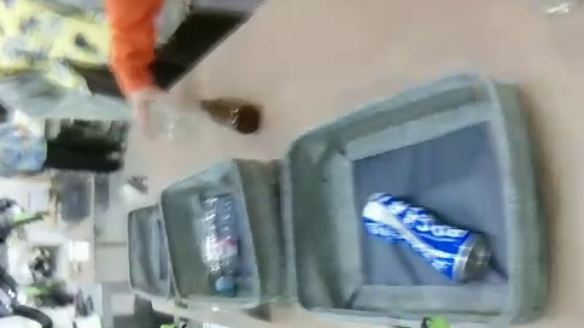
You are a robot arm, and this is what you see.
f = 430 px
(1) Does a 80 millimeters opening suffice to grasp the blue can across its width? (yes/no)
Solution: yes
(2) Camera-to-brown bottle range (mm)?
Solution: ~720 millimeters
